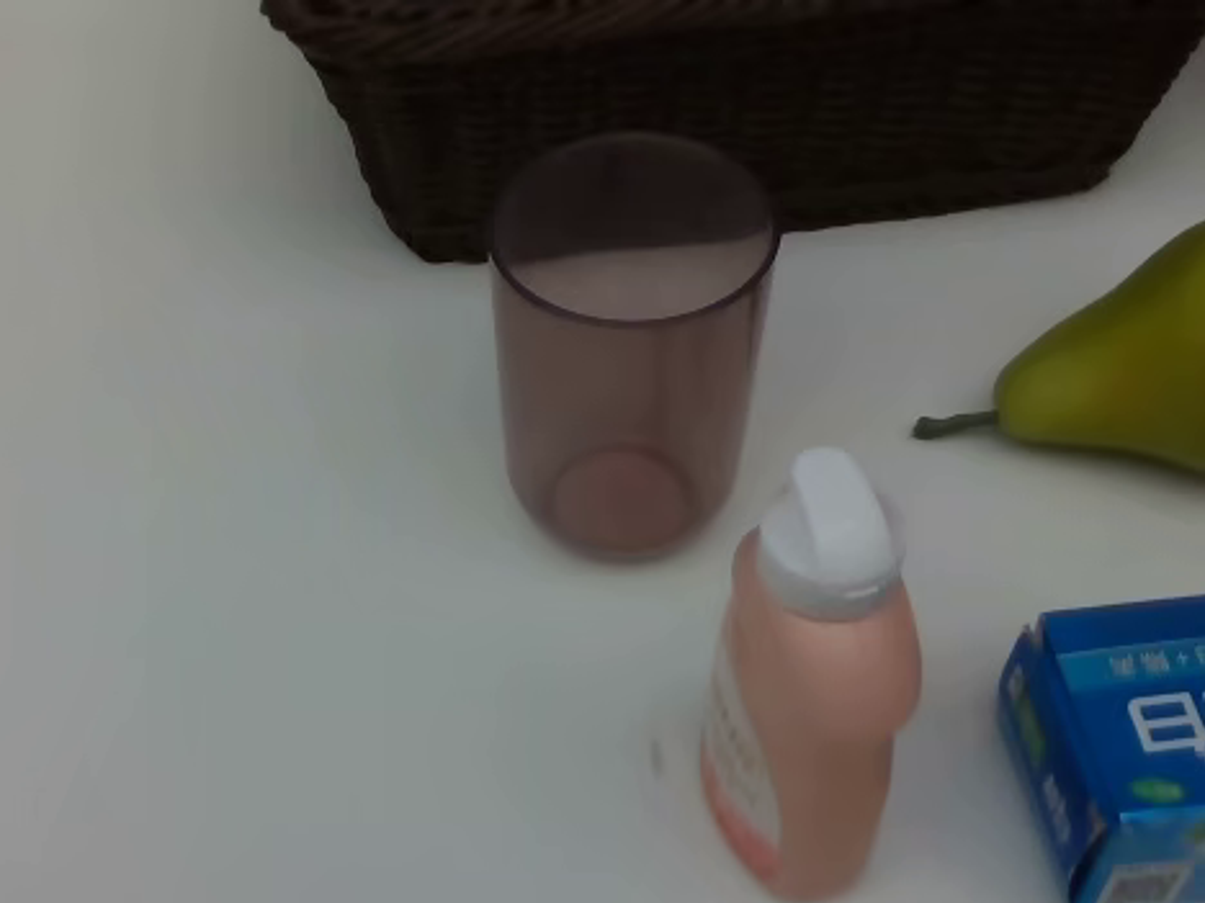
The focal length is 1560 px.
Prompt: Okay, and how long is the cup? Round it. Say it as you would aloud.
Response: nine centimetres

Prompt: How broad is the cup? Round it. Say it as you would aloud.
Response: five centimetres

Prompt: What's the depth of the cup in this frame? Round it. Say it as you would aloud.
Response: twenty-nine centimetres

